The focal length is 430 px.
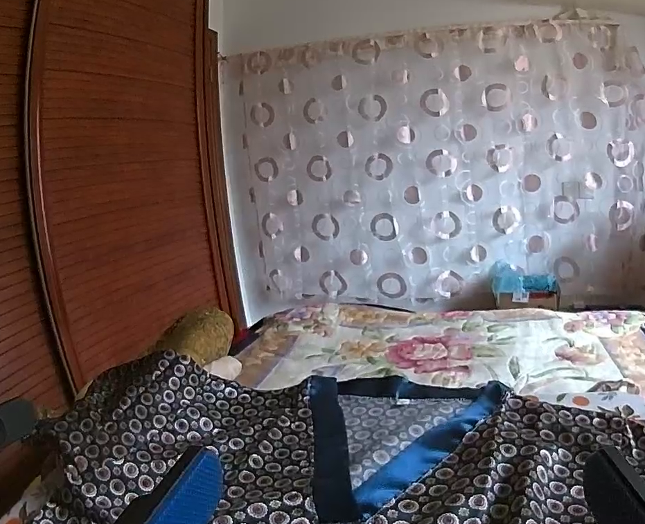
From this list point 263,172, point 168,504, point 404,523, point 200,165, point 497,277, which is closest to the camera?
point 168,504

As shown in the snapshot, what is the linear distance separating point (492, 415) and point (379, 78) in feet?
6.808

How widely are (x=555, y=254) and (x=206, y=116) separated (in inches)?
67.81

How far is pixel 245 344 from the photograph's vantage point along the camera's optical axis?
1388mm

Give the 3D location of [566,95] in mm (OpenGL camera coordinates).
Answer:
(1149, 884, -1790)

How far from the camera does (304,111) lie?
2.271 m

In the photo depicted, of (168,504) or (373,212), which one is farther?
(373,212)

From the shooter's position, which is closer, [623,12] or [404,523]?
[404,523]

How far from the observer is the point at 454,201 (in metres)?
2.092

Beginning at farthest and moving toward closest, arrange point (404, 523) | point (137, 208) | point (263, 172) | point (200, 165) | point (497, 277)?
point (263, 172) > point (497, 277) > point (200, 165) > point (137, 208) > point (404, 523)

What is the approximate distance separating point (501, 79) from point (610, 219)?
0.895m

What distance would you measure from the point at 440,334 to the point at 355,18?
5.825 ft

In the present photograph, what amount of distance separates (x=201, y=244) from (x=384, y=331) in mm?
690

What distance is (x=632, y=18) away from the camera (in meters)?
1.560

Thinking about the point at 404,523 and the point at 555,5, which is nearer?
the point at 404,523

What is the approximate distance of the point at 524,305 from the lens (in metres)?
1.804

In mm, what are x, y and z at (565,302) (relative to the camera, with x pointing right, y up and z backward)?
(1192, -174, -1882)

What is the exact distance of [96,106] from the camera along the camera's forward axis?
0.972m

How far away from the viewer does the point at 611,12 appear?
5.257 ft

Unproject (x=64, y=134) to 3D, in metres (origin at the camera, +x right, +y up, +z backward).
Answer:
(-0.635, 0.328, -0.880)

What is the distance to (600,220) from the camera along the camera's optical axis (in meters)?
1.828

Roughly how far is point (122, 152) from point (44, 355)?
56.3 centimetres

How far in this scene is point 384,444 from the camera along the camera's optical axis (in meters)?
0.353
